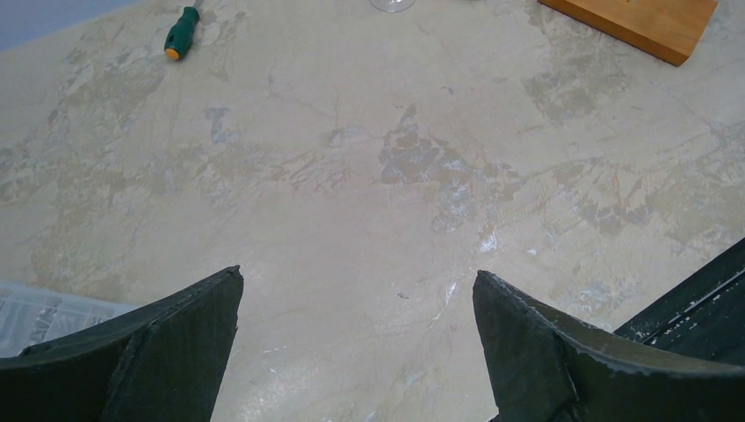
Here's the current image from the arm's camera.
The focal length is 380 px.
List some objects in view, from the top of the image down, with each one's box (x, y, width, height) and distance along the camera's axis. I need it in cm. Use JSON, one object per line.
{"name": "green screwdriver", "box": [164, 0, 39, 61], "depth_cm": 49.1}
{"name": "clear plastic tray", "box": [0, 280, 137, 78], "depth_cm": 36.4}

